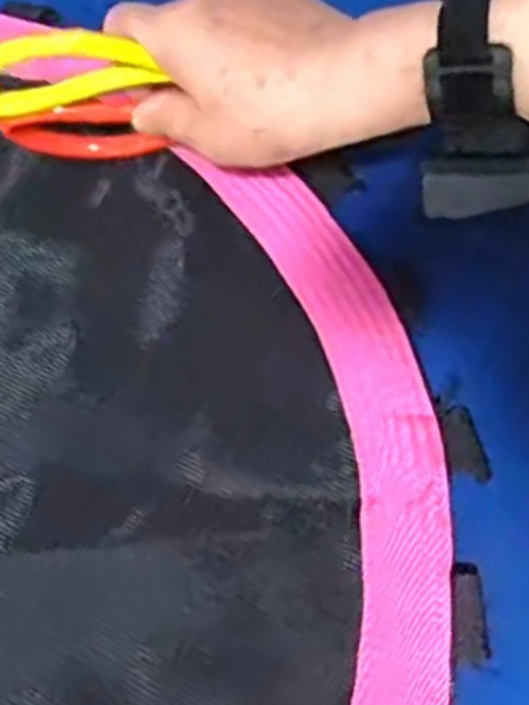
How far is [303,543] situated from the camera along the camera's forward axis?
16.55 inches

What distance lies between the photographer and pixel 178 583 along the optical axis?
16.67 inches

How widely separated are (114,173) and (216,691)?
10.65 inches

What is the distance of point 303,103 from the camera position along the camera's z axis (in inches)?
15.82

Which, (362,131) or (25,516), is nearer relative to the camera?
(362,131)

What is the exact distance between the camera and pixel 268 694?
0.404m

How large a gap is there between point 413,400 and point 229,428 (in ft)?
0.285

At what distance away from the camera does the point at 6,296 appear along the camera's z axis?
1.655ft

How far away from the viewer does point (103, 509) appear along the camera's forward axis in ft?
1.451

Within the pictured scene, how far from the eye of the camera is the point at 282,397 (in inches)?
17.94

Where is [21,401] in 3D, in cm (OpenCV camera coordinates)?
(-11.5, 2.3, 47.6)

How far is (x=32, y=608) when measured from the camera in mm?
427

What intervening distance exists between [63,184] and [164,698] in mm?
271

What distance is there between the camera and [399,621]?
0.390 meters

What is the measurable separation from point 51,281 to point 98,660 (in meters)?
0.191

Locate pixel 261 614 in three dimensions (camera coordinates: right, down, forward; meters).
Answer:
(-0.001, 0.109, 0.415)

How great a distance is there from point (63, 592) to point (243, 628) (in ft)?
0.259

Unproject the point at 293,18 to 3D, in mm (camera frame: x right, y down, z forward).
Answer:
(13, -146, 416)

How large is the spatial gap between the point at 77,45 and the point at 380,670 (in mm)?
301
